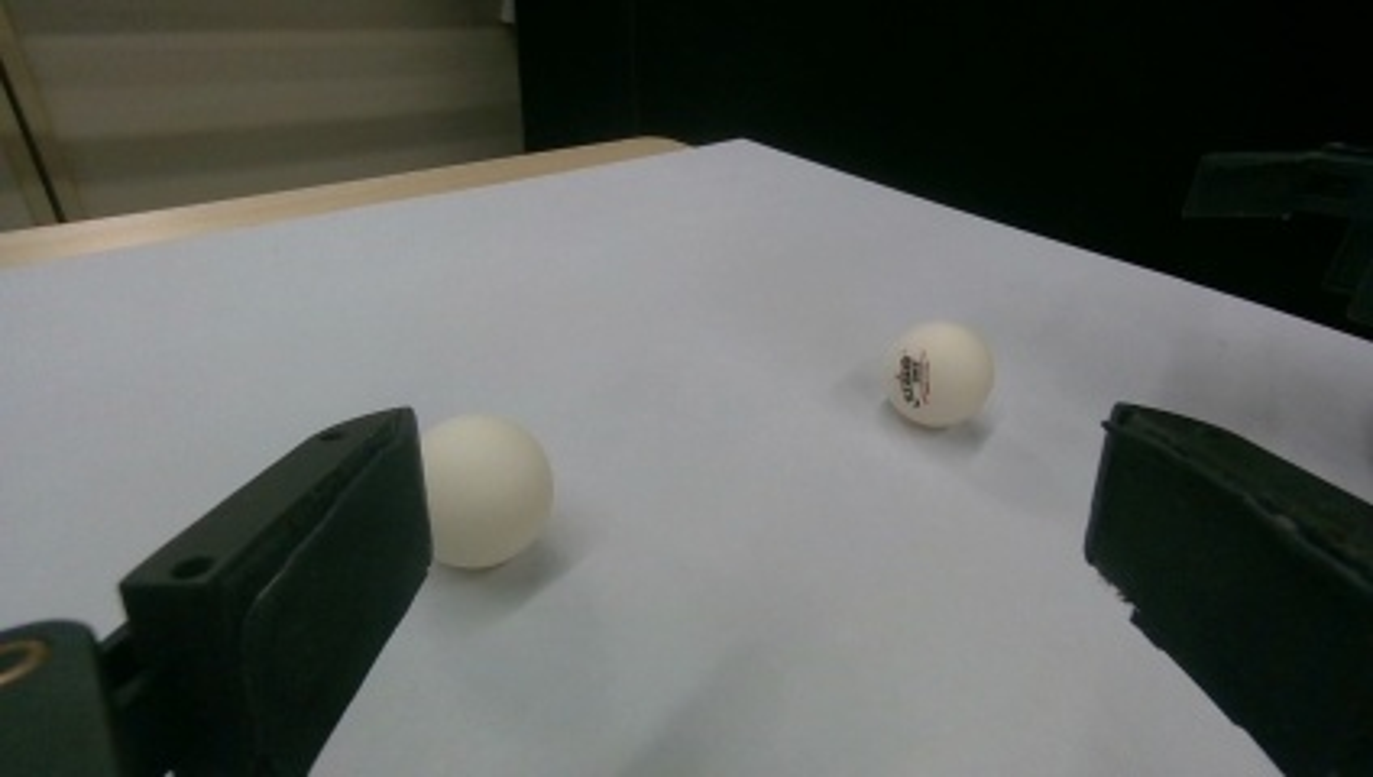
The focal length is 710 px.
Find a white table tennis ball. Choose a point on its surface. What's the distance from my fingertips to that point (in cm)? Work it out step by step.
Where the fingertips would meet: pixel (746, 435), depth ≈ 11.4 cm
White table tennis ball: pixel (487, 474), depth ≈ 17.1 cm
Forward = object depth − fingertip depth = 17.1 − 11.4 = 5.7 cm
Right of the fingertips ≈ -5.8 cm
Down from the fingertips ≈ 1.3 cm
Total distance = √(forward² + right² + down²) = √(5.7² + (-5.8)² + 1.3²) = 8.2 cm
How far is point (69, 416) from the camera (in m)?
0.220
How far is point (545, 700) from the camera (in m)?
0.160
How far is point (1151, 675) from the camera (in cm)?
18.6
